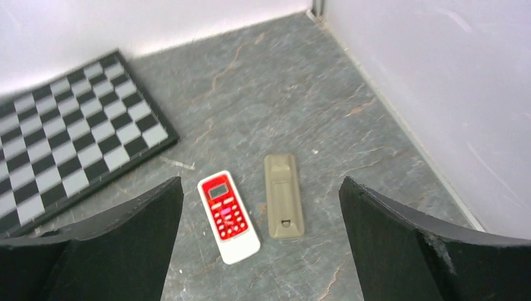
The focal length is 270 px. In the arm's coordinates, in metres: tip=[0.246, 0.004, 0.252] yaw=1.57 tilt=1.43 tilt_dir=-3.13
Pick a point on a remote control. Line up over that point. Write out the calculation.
Remote control: pixel (235, 233)
Going straight down, the gripper lands at: (278, 260)
Error right in the image ≈ -0.058 m
Error up in the image ≈ 0.032 m
Image right, in the arm's axes = (cos(yaw), sin(yaw)) = (cos(1.57), sin(1.57)) = (0.001, 1.000)
Image up, in the arm's axes = (-sin(yaw), cos(yaw)) = (-1.000, 0.001)
Move = error right · image right + error up · image up = -0.058 · (0.001, 1.000) + 0.032 · (-1.000, 0.001) = (-0.032, -0.058) m
New position = tip + move = (0.246, 0.004) + (-0.032, -0.058) = (0.214, -0.054) m
Length of the move = √((-0.032)² + (-0.058)²) = 0.066 m
Lined up already (within 0.02 m)? 0.066 ≥ 0.02, so no
